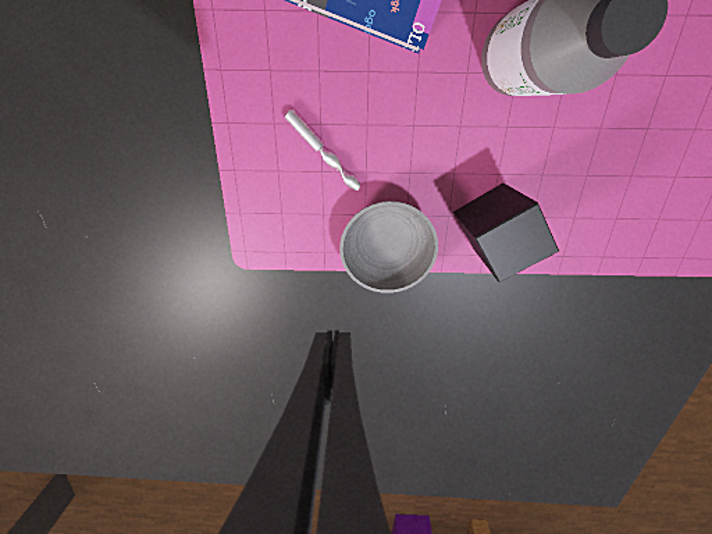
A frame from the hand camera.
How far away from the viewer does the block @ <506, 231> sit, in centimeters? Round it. Approximately 27 cm.
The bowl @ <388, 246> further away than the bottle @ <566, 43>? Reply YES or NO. YES.
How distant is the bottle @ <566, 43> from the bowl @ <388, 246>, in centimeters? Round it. Approximately 21 cm.
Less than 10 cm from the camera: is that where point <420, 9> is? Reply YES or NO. NO.
